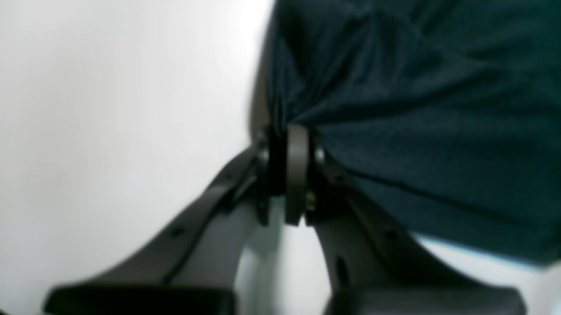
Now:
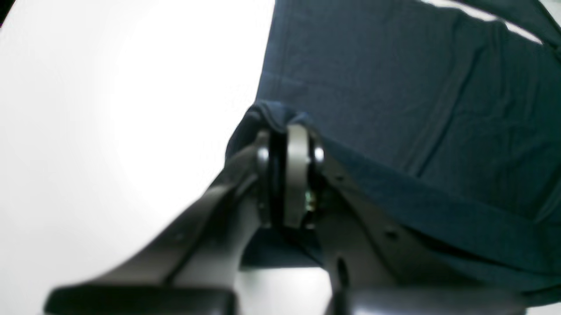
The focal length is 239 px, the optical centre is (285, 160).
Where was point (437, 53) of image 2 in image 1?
out of view
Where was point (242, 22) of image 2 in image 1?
out of view
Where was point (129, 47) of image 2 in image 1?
out of view
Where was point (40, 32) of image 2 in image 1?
out of view
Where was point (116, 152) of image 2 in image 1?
out of view
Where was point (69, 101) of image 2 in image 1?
out of view
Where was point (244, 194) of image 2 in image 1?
on the gripper
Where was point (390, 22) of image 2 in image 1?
out of view
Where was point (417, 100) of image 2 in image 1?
out of view
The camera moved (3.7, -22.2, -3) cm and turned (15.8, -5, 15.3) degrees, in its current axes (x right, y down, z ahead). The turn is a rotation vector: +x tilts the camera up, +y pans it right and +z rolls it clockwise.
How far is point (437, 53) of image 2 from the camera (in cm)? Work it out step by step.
In image 1: out of view, so can't triangulate
Depth by eye ≈ 27.7 cm
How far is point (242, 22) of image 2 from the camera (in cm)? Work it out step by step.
In image 1: out of view, so can't triangulate
Depth by eye ≈ 25.5 cm
